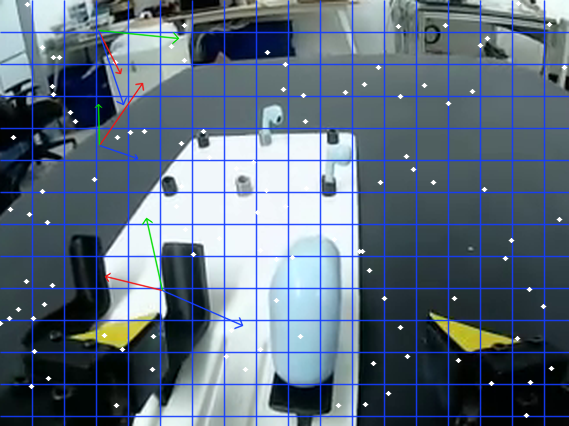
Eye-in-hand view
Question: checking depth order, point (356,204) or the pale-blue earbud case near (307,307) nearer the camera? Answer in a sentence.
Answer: Pretty sure it's the pale-blue earbud case near (307,307).

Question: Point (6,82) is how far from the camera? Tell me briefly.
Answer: Roughly 2.40 m from the viewpoint.

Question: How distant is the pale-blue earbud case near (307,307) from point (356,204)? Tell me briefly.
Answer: Best guess: 0.14 m.

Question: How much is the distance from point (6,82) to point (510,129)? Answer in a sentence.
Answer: It comes to 3.56 m.

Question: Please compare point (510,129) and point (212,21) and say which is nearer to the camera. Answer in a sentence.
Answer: Point (510,129) sits closer.

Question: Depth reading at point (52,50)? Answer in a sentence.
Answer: The depth is 2.67 m.

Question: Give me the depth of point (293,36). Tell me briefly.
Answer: 2.82 m from the camera.

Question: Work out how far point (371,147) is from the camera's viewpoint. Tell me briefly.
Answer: Roughly 0.32 m.

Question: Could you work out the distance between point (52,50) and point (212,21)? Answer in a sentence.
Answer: My estimate is 1.61 m.

